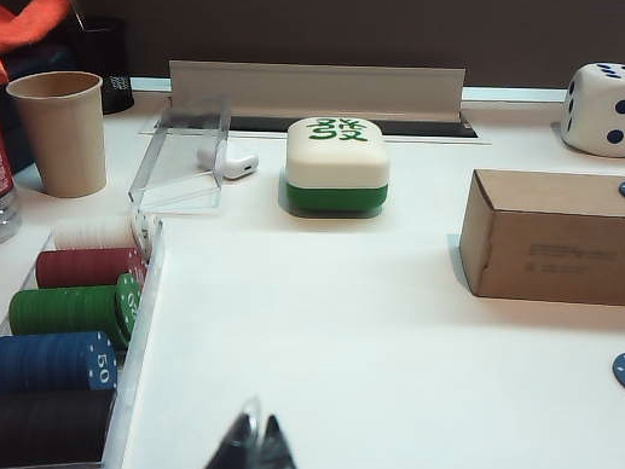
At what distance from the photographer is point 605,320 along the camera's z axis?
1.178 feet

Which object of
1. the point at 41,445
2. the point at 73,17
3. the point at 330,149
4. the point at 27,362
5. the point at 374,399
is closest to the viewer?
the point at 41,445

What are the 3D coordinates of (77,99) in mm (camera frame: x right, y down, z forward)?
(-192, -110, 447)

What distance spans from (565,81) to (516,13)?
0.387 ft

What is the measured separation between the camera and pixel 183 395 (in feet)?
0.976

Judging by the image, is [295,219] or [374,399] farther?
[295,219]

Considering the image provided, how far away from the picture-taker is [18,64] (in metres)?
0.509

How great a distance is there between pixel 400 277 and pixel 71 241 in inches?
8.84

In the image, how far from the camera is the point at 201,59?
730 mm

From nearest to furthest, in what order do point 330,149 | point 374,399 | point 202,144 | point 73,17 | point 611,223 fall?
point 374,399, point 611,223, point 330,149, point 202,144, point 73,17

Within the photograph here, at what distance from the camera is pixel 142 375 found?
309 mm

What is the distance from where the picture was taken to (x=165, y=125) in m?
0.629

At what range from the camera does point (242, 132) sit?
0.634 m

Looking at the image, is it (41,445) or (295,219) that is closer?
(41,445)

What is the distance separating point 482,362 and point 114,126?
1.641 feet

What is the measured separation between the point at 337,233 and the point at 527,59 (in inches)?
17.42

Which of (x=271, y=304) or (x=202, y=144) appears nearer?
(x=271, y=304)

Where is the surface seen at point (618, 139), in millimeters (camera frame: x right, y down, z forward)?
(320, -100, 577)

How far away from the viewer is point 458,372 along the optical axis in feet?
1.039

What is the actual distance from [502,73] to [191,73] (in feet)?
1.337

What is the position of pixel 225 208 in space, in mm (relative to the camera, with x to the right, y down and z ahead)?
(-76, -23, 475)

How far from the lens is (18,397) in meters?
0.247

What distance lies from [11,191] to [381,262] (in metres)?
0.288
